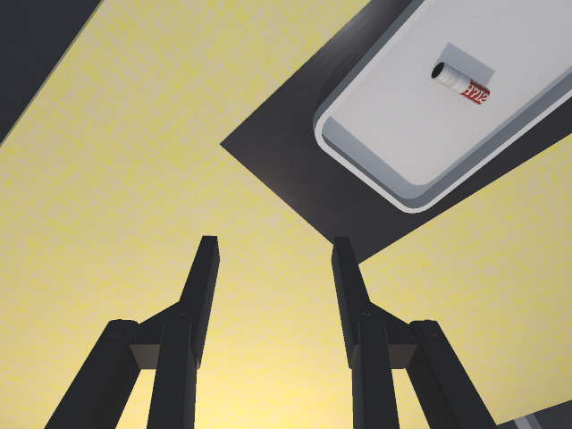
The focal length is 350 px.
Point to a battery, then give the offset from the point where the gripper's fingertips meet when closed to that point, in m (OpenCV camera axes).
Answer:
[460, 83], offset (0.145, -0.119, 0.158)

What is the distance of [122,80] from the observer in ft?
0.96

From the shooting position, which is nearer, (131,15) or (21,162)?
(131,15)

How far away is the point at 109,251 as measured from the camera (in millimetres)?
404

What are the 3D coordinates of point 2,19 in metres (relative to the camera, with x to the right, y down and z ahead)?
(-0.856, -0.589, 1.067)

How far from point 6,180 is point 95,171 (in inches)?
3.49

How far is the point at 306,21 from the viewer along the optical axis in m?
0.27

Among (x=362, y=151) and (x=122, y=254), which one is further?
(x=122, y=254)

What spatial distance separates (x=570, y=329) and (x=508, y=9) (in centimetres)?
48.9

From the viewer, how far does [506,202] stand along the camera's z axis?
38.2 centimetres

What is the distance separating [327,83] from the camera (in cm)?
30.0

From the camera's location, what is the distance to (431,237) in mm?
409

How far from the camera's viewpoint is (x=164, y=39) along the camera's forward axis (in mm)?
276

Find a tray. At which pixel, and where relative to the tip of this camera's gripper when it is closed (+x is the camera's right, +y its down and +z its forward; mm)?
(433,121), offset (138, -96, 192)

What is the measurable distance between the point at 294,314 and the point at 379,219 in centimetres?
18.5

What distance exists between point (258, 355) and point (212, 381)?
4.17 inches

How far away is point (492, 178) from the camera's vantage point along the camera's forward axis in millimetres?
363

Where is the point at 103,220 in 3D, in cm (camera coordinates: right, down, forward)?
(-19.5, 0.6, 37.8)

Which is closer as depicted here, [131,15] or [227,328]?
[131,15]
